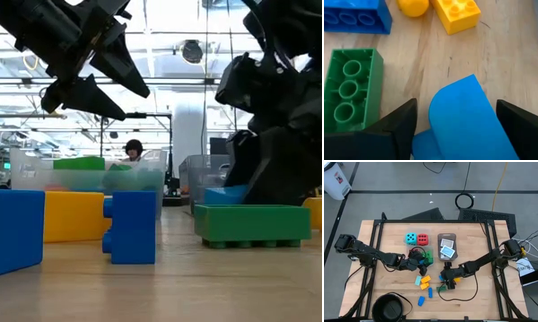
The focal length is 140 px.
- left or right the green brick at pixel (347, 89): left
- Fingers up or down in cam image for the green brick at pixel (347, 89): up
